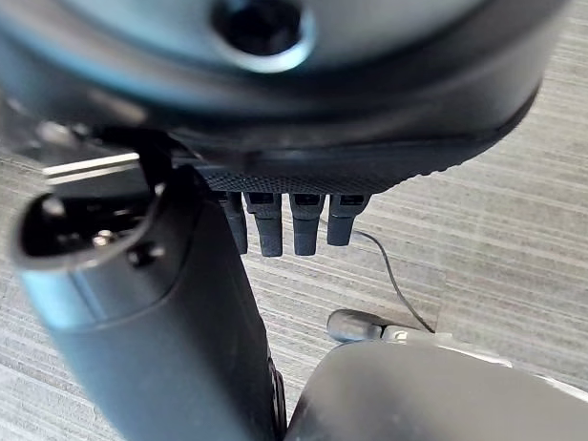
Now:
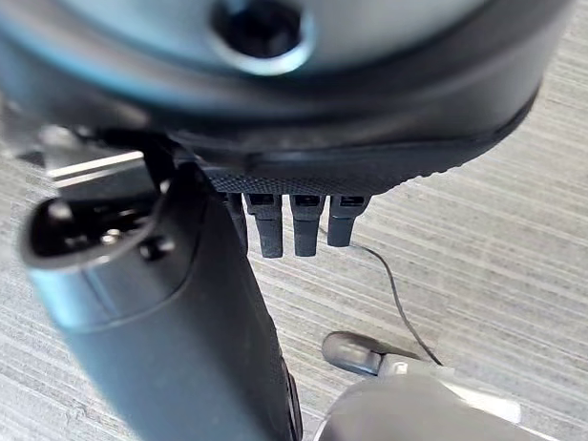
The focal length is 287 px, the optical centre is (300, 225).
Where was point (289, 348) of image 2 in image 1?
[297, 333]
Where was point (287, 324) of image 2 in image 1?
[293, 310]
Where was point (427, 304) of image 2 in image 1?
[426, 280]
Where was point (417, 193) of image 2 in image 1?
hidden
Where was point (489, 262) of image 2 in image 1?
[483, 235]
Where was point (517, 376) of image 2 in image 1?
[521, 343]
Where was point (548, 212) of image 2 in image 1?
[538, 182]
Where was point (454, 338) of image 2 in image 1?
[456, 311]
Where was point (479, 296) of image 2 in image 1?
[476, 268]
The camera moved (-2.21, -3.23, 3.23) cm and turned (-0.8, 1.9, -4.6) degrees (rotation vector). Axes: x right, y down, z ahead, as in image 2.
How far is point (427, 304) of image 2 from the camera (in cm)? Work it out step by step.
In image 1: (426, 280)
Lens distortion: small
With the camera's turn undone = (426, 280) rotated by (0.8, -1.9, 4.6) degrees = (410, 285)
Disparity in y = 285 - 304 = -19 px
Pixels from centre = 285 - 225 = 60 px
Depth = (focal length * move down - pixels from centre * move ahead) / disparity = (287 * (-3.23) - 60 * 3.23) / (-19) = (-927.01 - 193.8) / (-19) = -1120.81 / (-19) = 59.0 cm
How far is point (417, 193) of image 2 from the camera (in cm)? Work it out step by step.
In image 1: hidden, so can't triangulate
Depth by eye ~ 62.3 cm
